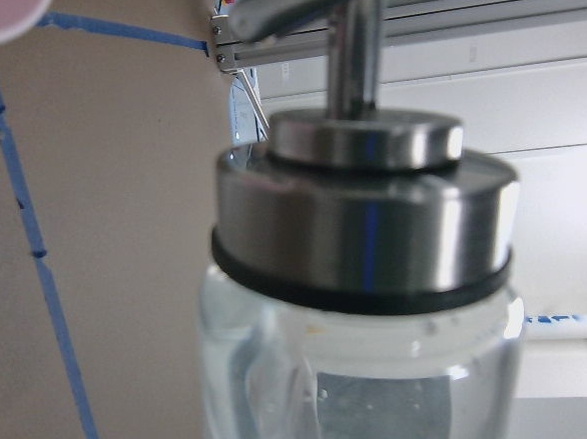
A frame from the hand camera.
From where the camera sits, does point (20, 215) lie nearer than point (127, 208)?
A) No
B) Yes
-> B
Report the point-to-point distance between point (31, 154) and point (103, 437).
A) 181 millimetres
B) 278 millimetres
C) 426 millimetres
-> A
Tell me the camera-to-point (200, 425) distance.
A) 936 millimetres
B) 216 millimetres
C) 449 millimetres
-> C
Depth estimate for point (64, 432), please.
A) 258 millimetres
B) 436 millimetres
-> A
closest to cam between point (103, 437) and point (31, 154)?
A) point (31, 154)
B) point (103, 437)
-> A
